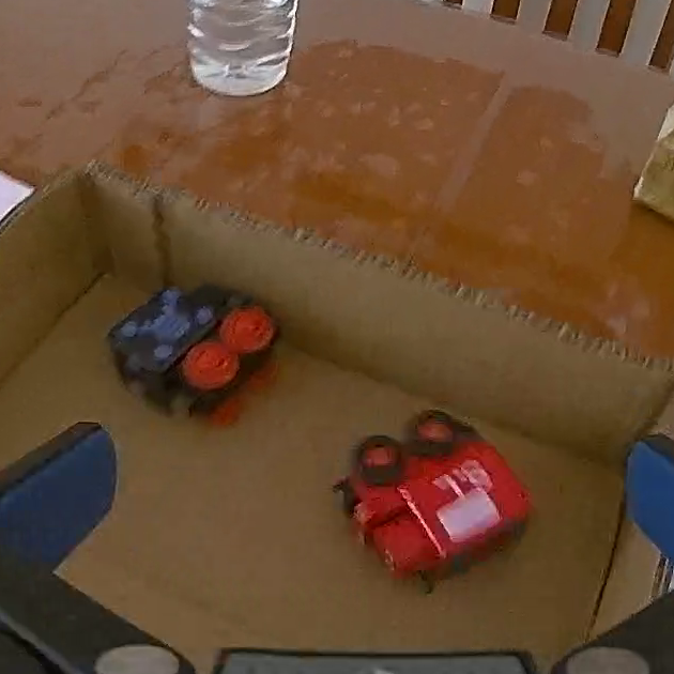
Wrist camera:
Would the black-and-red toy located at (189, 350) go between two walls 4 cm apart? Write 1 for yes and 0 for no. 0
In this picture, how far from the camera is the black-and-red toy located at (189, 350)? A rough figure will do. Roughly 28 cm.
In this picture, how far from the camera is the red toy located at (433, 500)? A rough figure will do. Roughly 25 cm.
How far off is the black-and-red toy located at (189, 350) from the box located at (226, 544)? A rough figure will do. Just about 7 cm.
